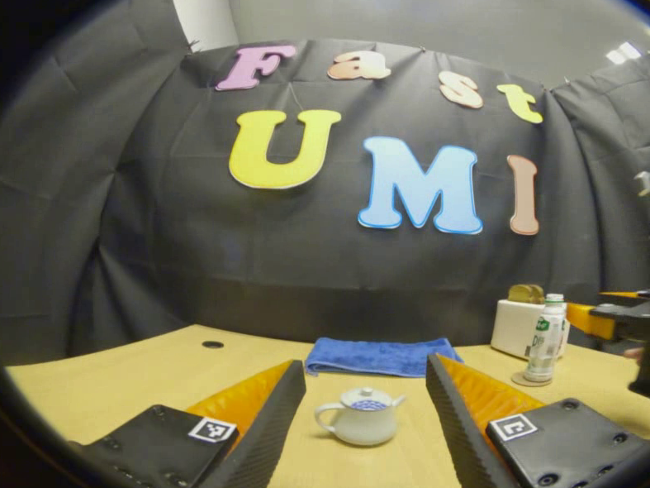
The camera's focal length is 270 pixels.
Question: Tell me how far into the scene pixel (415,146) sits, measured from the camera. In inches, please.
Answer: 31.8 in

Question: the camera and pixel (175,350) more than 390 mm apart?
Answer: yes

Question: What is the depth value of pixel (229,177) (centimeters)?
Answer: 79.5 cm

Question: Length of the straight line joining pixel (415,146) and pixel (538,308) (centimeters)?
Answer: 69.2 cm

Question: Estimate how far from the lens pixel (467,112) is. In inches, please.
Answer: 33.2 in

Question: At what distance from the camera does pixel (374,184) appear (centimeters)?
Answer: 78.0 cm

